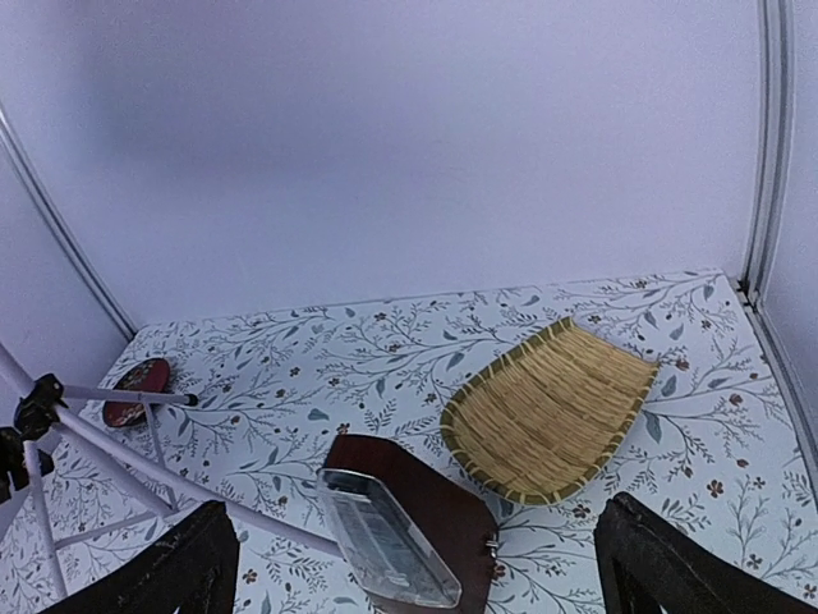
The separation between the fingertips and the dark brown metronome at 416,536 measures 15 cm.
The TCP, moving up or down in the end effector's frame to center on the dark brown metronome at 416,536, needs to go 12 cm down.
